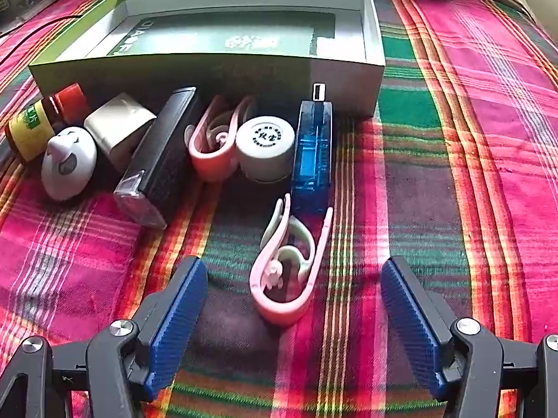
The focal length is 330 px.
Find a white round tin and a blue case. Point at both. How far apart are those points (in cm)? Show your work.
White round tin: pixel (265, 147), depth ~ 14.0 cm
Blue case: pixel (313, 153), depth ~ 13.5 cm
Difference across the image ~ 2.0 cm
Depth difference = 14.0 - 13.5 = 0.5 cm
Straight-line distance = sqrt(difference across the image**2 + depth difference**2) = sqrt(2.0**2 + 0.5**2) = 2.1 cm
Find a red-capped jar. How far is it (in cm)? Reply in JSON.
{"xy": [39, 121], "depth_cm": 14.4}
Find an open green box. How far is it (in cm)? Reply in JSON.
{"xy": [208, 68], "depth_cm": 16.4}
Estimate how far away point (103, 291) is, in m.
0.116
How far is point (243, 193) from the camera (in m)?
0.147
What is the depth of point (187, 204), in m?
0.143
